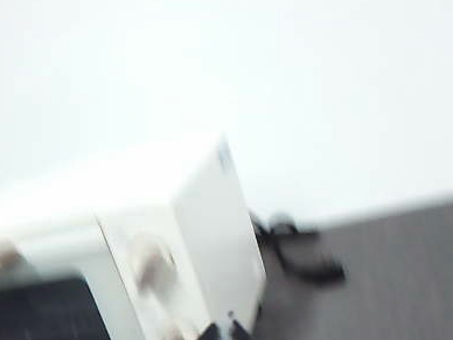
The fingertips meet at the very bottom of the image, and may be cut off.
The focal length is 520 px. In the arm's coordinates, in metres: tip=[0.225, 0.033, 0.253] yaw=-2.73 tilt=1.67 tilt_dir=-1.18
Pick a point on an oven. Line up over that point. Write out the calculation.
Oven: at (69, 306)
Spot straight below the gripper: below the image
Offset right in the image ≈ -0.161 m
Offset up in the image ≈ 0.303 m
Image right, in the arm's axes = (cos(yaw), sin(yaw)) = (cos(-2.73), sin(-2.73)) = (-0.916, -0.400)
Image up, in the arm's axes = (-sin(yaw), cos(yaw)) = (0.400, -0.916)
Move = offset right * image right + offset up * image up = -0.161 * (-0.916, -0.400) + 0.303 * (0.400, -0.916) = (0.269, -0.213) m
Target = tip + move = (0.225, 0.033) + (0.269, -0.213) = (0.494, -0.180) m
Length of the move = sqrt(0.269^2 + (-0.213)^2) = 0.343 m
Lined up before the move (within 0.02 m)? 0.343 >= 0.02, so no
